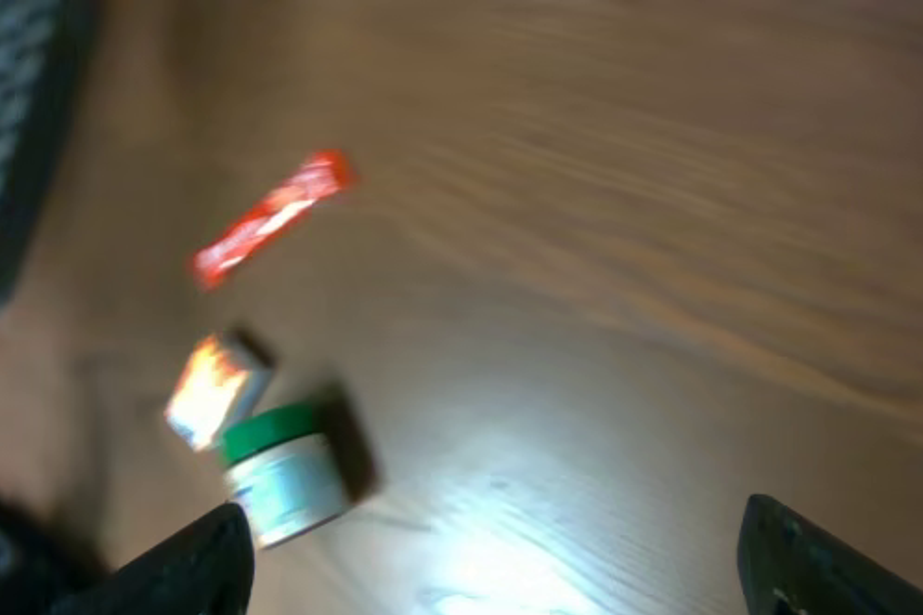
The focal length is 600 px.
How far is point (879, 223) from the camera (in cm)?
31.7
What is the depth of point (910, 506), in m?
0.312
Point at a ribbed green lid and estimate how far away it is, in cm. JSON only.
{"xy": [281, 424], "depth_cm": 40.4}
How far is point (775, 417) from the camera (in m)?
0.336
